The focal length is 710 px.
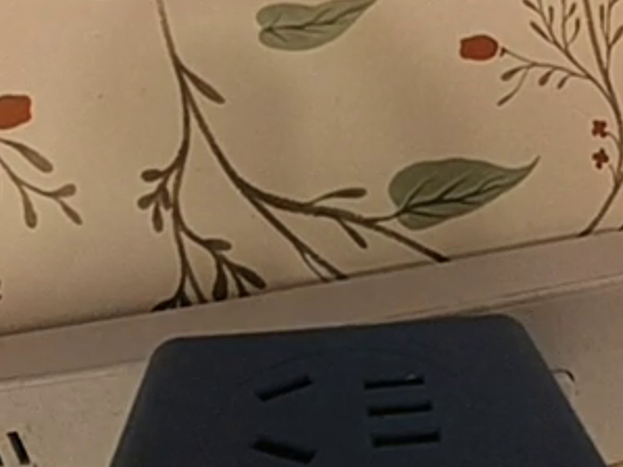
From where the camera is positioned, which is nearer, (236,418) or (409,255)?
(236,418)

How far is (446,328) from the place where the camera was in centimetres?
10.3

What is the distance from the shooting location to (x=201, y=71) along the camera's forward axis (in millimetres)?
142

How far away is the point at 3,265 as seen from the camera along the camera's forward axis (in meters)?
0.15

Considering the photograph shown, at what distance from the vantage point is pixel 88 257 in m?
0.15

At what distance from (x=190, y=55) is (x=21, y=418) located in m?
0.08

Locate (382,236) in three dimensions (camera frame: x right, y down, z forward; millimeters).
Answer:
(15, 1, 150)

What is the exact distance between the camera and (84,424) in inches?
4.82

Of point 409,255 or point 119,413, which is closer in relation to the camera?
point 119,413

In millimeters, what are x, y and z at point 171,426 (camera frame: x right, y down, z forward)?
(-17, 24, 84)

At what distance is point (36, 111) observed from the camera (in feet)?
0.47

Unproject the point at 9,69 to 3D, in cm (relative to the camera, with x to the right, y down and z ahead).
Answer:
(-6.5, -3.5, 14.1)

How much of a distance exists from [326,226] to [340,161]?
0.55 inches

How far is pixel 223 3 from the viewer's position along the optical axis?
139mm

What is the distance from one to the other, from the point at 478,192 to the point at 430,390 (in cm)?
7.0

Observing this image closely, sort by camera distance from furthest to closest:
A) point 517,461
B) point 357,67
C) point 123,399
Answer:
1. point 357,67
2. point 123,399
3. point 517,461

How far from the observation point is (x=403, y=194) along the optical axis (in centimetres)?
14.8

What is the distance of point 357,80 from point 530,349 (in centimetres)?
7.0

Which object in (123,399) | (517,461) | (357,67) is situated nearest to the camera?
(517,461)

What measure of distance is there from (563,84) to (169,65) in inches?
3.25

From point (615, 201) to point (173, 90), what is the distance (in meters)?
0.10

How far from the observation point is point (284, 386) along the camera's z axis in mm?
91

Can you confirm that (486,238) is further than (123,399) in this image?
Yes
